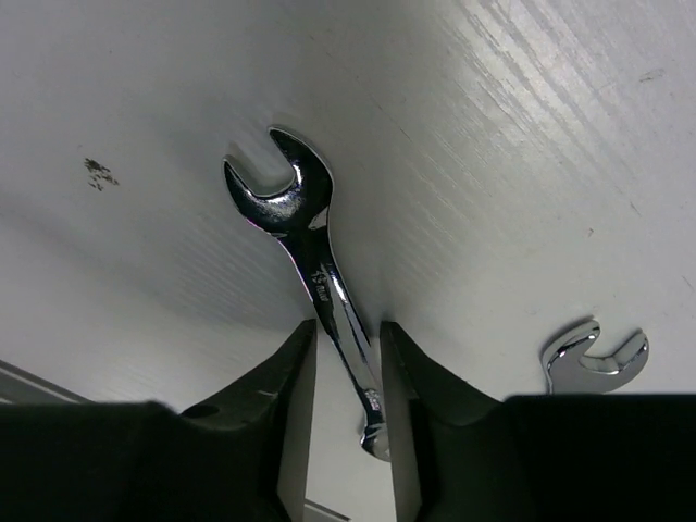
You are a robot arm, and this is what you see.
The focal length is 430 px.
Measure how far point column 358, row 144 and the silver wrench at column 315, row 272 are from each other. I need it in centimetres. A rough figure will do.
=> Best guess: 4 cm.
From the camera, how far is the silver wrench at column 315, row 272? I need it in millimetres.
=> The camera is 131 mm from the silver wrench at column 315, row 272.
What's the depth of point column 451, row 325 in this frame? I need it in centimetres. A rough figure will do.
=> 15 cm, roughly.
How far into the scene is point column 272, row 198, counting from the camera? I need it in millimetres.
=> I'd say 117 mm.
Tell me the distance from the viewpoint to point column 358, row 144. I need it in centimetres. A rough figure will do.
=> Point column 358, row 144 sits about 11 cm away.
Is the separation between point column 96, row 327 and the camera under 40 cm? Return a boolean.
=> True
